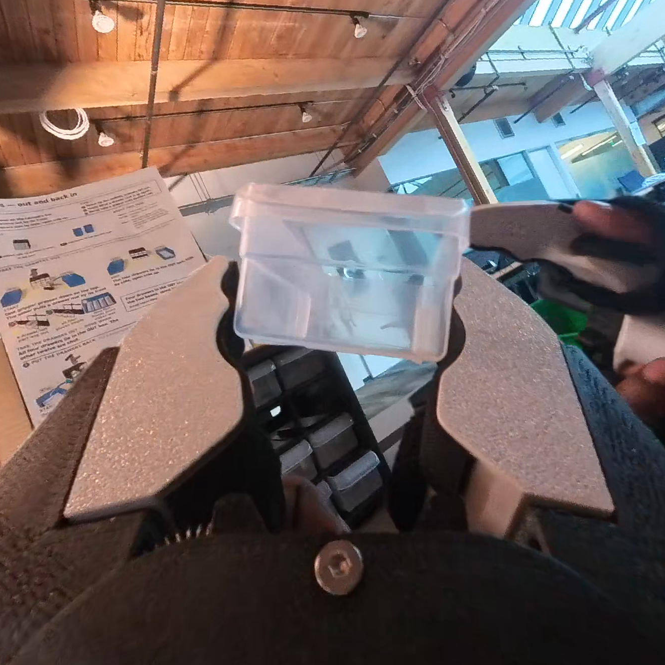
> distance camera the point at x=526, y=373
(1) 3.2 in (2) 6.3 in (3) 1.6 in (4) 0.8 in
1
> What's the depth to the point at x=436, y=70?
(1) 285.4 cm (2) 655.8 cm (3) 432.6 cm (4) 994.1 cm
3
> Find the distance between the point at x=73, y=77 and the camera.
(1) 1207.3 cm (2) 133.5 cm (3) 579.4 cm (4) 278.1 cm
4
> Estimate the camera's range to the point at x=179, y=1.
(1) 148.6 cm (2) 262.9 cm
2
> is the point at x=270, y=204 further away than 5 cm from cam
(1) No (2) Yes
2
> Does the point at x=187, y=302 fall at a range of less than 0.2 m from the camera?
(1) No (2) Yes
2
